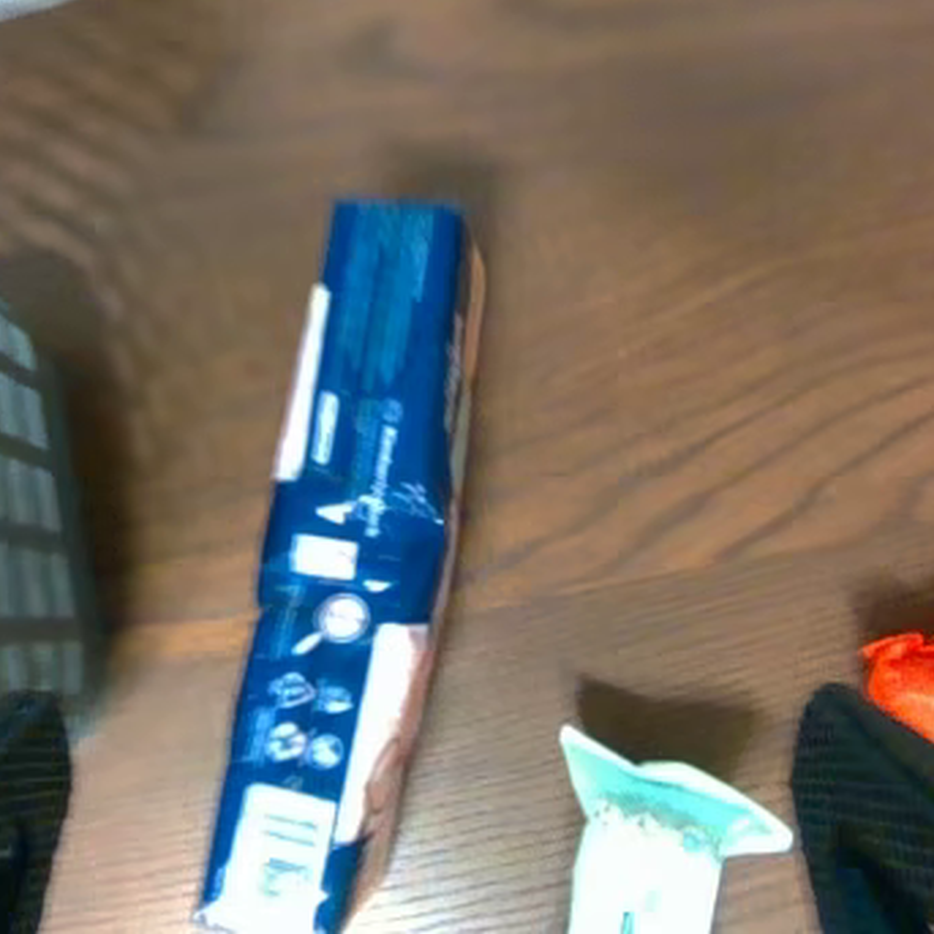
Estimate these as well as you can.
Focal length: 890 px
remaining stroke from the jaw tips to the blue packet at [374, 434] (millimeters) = 221
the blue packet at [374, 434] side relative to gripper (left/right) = left
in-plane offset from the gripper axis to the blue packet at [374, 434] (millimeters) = left: 24 and down: 60
